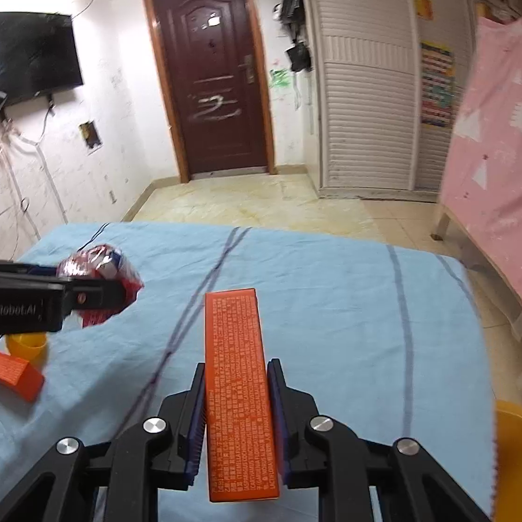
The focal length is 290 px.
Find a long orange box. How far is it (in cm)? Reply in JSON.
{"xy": [235, 393], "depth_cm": 10.0}
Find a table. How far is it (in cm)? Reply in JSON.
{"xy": [352, 308], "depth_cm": 21.2}
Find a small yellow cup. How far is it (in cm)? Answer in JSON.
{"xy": [26, 345], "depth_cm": 20.8}
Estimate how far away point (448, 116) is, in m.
1.386
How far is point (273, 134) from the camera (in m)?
2.220
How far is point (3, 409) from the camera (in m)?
0.168
